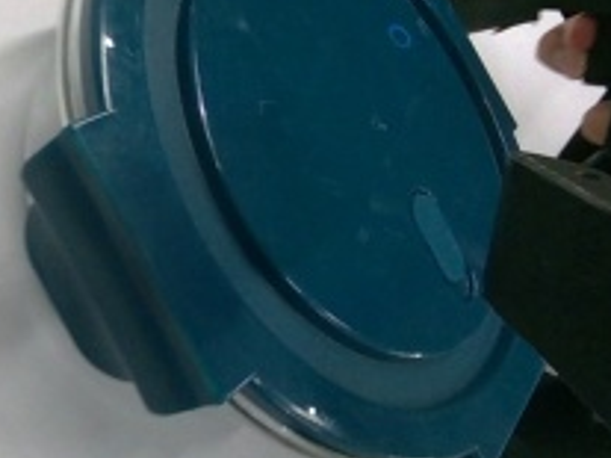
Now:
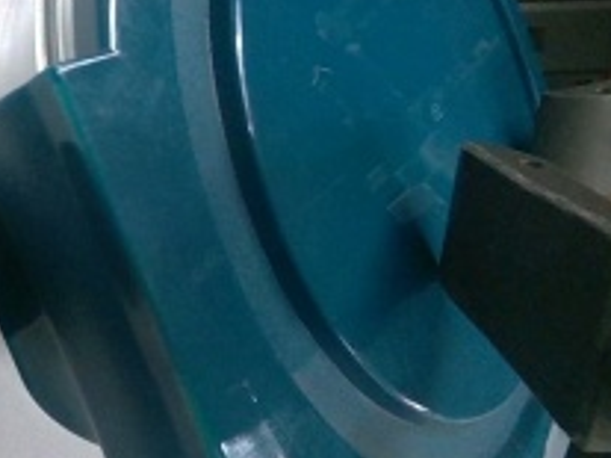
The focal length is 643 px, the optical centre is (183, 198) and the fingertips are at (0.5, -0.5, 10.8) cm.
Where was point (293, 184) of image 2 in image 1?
[260, 189]
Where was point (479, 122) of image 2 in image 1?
[425, 128]
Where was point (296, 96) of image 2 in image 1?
[247, 123]
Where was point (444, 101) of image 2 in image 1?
[386, 115]
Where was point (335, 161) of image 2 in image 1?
[293, 169]
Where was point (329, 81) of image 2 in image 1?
[274, 109]
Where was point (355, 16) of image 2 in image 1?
[295, 61]
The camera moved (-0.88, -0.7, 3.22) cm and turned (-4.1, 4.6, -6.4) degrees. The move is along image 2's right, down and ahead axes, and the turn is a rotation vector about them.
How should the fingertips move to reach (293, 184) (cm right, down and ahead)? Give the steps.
Match in image 1: (260, 189)
Lens distortion: small
Corrected for the turn = (260, 189) rotated by (4.1, -4.6, 6.4) degrees = (211, 149)
Parallax in x = 211 - 293 = -82 px
Pixels from centre = 211 - 183 = 28 px
Depth = (focal length × move right - pixels from centre × move ahead) / parallax = (643 × (-0.88) - 28 × 3.22) / (-82) = (-565.84 - 90.16) / (-82) = -656 / (-82) = 8.0 cm
Right of the camera = (x - centre x) × depth / focal length = (293 - 183) × 8.0 / 643 = 1.4 cm
Down from the camera = (y - centre y) × depth / focal length = (184 - 198) × 8.0 / 643 = -0.2 cm
Offset = (right, down, depth) - fingertips = (1.4, -0.2, 8.0) - (0.5, -0.5, 10.8) = (0.9, 0.3, -2.8) cm
Between the fingers? maybe
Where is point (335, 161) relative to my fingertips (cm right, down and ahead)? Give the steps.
Match in image 1: (293, 169)
Lens distortion: small
Corrected for the turn = (293, 169) rotated by (4.1, -4.6, 6.4) degrees = (246, 133)
Parallax in x = 246 - 335 = -89 px
Pixels from centre = 246 - 183 = 63 px
Depth = (focal length × move right - pixels from centre × move ahead) / parallax = (643 × (-0.88) - 63 × 3.22) / (-89) = (-565.84 - 202.86) / (-89) = -768.7 / (-89) = 8.6 cm
Right of the camera = (x - centre x) × depth / focal length = (335 - 183) × 8.6 / 643 = 2.0 cm
Down from the camera = (y - centre y) × depth / focal length = (161 - 198) × 8.6 / 643 = -0.5 cm
Offset = (right, down, depth) - fingertips = (2.0, -0.5, 8.6) - (0.5, -0.5, 10.8) = (1.5, 0.0, -2.2) cm
Between the fingers? yes
